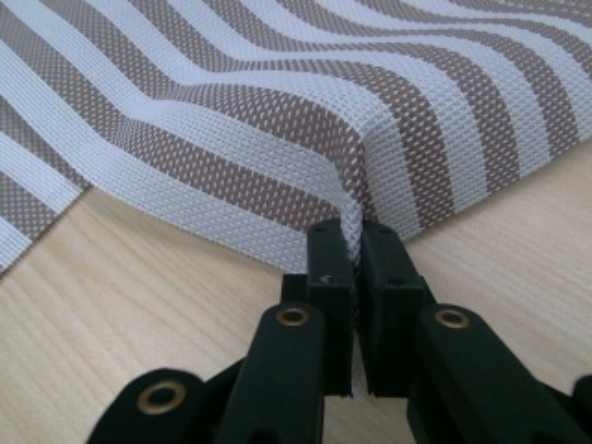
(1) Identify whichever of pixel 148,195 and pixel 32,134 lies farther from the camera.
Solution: Pixel 32,134
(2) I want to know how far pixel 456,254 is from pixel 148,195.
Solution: 3.6 in
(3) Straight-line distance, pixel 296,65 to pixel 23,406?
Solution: 4.9 in
